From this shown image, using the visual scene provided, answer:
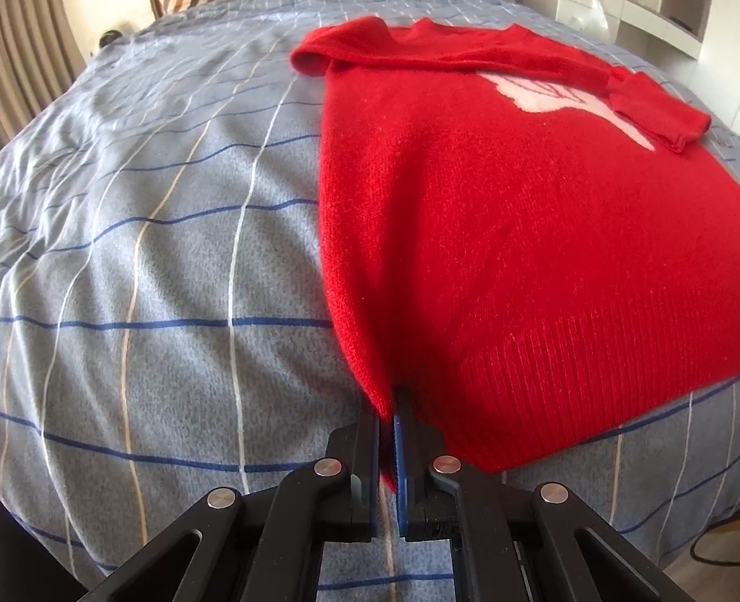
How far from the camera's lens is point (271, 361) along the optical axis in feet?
0.33

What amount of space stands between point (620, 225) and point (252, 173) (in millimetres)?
161

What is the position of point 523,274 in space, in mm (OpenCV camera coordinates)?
(50, -9, 104)

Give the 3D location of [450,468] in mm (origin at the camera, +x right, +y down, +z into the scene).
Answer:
(18, 39, 72)

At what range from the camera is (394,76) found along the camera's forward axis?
0.20 metres

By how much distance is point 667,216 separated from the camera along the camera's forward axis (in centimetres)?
11.1

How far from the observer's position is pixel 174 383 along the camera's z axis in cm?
10.0

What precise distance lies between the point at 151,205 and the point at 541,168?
0.595 ft

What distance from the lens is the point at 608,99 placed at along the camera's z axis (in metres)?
0.21

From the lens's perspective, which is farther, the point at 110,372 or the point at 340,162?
the point at 340,162

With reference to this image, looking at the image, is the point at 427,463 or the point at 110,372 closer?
the point at 427,463

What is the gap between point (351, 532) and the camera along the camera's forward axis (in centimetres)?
6.2

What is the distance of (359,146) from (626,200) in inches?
4.77

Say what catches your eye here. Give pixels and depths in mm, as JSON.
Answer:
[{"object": "bed", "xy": [134, 275], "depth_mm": 118}]

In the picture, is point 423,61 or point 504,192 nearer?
point 504,192

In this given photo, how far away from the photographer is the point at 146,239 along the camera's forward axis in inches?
5.04

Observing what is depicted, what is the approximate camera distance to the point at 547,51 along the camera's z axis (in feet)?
0.94

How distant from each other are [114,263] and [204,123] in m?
0.12
